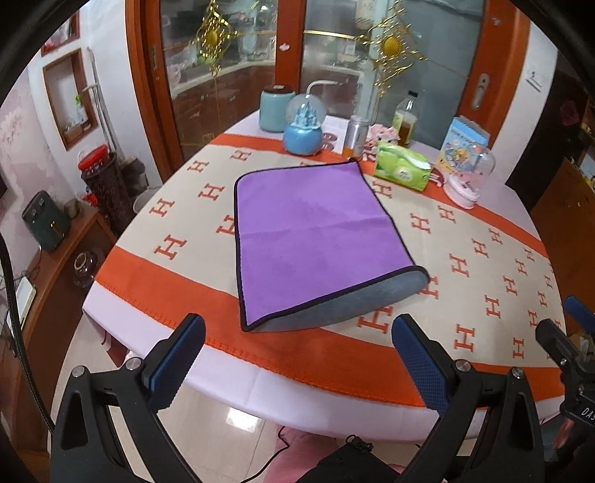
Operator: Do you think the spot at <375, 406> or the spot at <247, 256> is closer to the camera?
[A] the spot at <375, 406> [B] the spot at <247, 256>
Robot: [A]
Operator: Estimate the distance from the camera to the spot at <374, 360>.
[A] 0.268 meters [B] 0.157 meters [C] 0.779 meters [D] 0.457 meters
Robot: [A]
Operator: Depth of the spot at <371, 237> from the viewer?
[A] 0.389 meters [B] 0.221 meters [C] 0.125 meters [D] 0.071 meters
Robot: [A]
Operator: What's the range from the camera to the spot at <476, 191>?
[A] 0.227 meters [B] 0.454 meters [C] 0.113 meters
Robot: [B]
